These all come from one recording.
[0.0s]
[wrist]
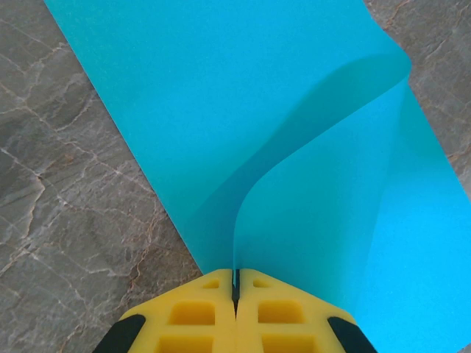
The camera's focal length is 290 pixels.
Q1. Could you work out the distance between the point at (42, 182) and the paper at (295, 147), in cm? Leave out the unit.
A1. 8.1

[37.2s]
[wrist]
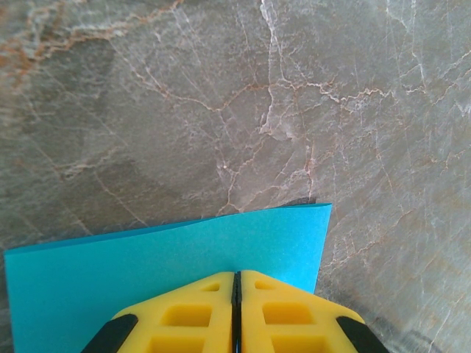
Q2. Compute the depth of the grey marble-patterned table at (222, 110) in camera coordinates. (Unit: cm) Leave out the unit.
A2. 7.5

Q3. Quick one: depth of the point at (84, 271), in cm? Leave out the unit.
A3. 6.5

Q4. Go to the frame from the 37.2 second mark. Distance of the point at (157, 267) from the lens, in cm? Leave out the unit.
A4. 7.5

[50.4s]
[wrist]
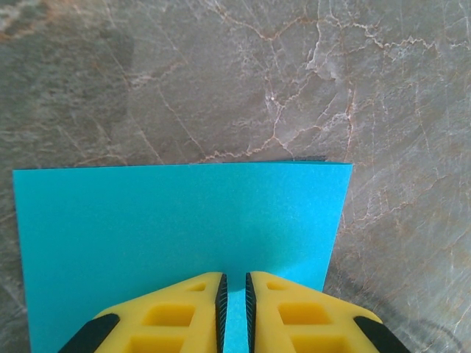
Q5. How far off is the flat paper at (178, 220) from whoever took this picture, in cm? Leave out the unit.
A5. 7.7

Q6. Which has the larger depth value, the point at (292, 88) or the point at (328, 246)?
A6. point at (328, 246)

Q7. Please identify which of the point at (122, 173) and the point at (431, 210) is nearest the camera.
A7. point at (122, 173)

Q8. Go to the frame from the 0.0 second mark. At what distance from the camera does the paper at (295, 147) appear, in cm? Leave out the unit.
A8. 9.7

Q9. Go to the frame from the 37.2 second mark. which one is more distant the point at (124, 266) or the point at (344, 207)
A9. point at (344, 207)

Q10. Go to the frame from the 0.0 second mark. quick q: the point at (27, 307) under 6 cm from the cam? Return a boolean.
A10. False

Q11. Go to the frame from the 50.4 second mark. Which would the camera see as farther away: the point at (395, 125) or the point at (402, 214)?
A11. point at (402, 214)

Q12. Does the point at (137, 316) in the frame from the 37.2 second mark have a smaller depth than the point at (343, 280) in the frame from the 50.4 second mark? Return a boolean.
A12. True

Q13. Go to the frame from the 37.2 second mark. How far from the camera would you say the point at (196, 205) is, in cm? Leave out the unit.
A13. 7.8

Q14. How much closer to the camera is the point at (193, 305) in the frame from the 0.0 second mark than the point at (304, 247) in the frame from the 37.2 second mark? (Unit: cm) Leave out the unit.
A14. 3.3

